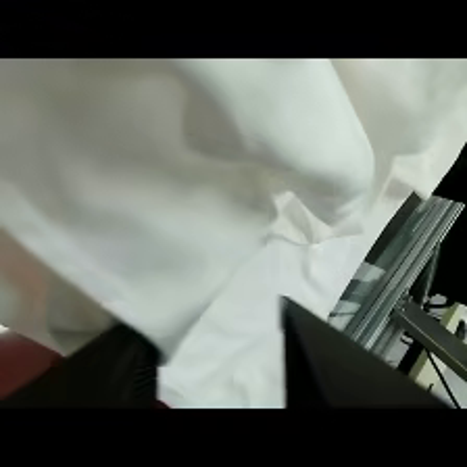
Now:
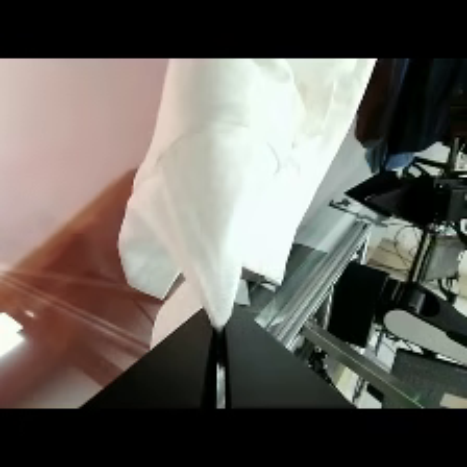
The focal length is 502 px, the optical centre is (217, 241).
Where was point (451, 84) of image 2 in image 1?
out of view
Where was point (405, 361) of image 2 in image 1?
out of view
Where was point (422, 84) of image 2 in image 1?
out of view
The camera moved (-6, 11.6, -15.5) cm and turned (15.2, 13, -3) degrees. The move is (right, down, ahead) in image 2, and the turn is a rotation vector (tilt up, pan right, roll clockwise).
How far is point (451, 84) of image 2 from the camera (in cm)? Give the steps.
In image 1: out of view, so can't triangulate
Estimated depth ≈ 87.8 cm
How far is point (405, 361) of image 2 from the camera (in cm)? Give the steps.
In image 1: out of view, so can't triangulate
Estimated depth ≈ 180.5 cm
